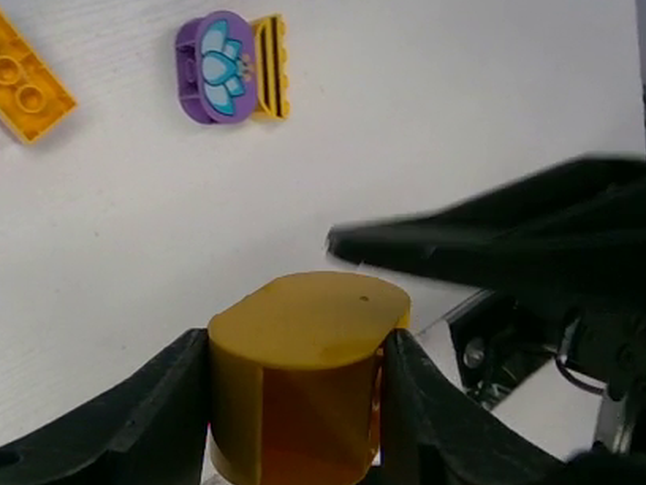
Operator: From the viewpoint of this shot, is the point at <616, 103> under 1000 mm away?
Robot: Yes.
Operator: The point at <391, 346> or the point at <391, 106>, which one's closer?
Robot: point at <391, 346>
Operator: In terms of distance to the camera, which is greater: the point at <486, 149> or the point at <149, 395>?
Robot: point at <486, 149>
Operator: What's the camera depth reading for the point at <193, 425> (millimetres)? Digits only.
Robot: 130
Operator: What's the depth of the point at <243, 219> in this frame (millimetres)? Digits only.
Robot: 414
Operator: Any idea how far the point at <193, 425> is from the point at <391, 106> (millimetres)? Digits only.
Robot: 381
